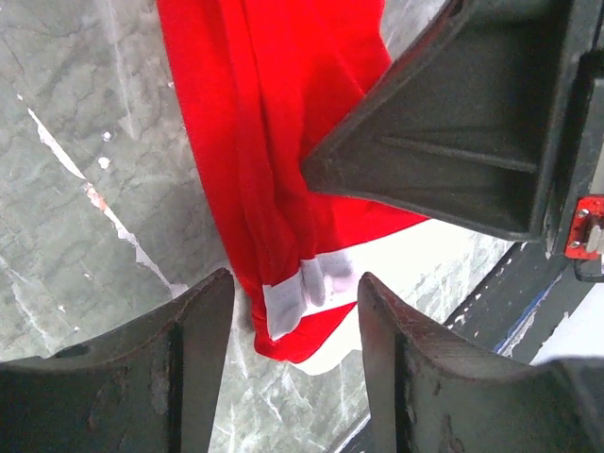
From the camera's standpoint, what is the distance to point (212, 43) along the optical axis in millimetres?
138

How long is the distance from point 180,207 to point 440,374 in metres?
0.12

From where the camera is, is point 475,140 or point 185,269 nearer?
point 475,140

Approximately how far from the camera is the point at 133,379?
6.6 centimetres

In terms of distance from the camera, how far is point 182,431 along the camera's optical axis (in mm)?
91

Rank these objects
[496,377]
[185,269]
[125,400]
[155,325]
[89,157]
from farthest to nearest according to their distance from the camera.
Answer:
[185,269], [89,157], [155,325], [125,400], [496,377]

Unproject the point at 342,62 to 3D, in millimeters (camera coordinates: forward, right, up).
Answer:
(156, 15, 63)

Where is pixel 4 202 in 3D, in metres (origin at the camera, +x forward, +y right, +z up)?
(0.127, -0.092, 0.007)

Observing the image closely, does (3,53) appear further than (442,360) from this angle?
Yes

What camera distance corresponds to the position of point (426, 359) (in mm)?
69

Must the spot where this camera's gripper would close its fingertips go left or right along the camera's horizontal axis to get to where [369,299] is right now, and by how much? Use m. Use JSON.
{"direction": "right", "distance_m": 0.022}

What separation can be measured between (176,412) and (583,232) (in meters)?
0.11

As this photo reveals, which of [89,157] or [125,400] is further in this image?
[89,157]

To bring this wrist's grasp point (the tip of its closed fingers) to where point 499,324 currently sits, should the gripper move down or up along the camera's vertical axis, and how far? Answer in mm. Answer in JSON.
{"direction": "down", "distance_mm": 56}

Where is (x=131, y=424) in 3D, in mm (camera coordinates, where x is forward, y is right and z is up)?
(66, -27, -32)

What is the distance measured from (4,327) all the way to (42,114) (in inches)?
2.76

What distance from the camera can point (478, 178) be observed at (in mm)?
123

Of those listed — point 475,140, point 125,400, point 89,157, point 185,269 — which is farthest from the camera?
point 185,269

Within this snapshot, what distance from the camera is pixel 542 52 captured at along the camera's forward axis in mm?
95

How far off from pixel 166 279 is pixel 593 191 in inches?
5.56

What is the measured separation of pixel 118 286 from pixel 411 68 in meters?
0.12

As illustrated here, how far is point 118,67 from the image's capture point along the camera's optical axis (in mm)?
136

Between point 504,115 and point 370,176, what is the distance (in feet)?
0.15

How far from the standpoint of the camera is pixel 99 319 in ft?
0.49

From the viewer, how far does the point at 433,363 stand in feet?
0.21

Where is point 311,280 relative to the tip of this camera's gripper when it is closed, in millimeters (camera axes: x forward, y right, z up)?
(13, 7, -3)

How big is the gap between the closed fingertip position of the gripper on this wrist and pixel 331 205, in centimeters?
3.5
